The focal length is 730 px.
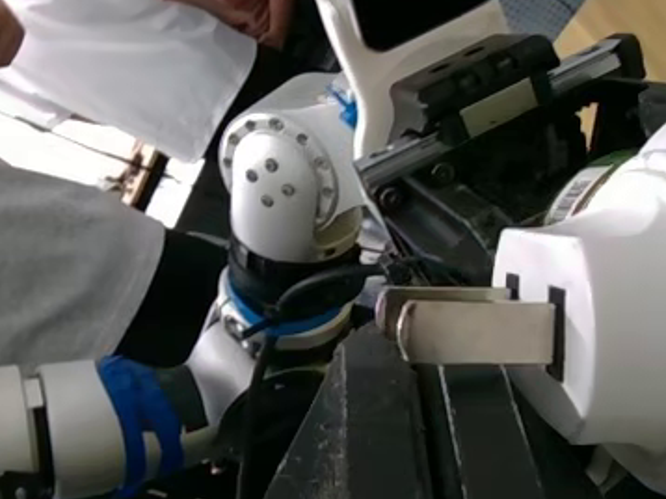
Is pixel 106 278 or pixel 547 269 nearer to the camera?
pixel 547 269

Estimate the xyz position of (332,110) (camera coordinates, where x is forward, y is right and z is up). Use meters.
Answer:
(0.301, -0.001, 0.056)

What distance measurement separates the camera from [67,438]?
312 mm

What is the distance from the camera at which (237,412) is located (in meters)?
0.349

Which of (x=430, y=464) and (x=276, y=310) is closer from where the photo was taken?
(x=430, y=464)

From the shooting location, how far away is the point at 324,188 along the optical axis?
0.304 m

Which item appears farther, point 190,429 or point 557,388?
point 190,429

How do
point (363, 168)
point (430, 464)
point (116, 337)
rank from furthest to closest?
point (116, 337)
point (363, 168)
point (430, 464)

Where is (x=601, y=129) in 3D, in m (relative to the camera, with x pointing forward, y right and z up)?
(0.188, 0.070, 0.031)

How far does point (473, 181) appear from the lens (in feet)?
0.602

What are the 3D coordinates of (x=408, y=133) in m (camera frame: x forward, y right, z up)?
(0.187, 0.019, 0.029)

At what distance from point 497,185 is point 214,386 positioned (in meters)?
0.210

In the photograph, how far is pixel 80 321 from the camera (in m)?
0.818

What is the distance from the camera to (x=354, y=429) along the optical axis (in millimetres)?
67

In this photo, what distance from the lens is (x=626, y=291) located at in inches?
2.58

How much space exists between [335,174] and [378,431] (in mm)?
242

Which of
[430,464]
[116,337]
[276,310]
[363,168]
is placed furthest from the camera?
[116,337]

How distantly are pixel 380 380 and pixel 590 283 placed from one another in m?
0.023

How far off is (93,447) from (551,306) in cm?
28.8

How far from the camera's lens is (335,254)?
33.2cm

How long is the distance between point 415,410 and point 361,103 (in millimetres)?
139

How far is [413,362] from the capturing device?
0.243 ft
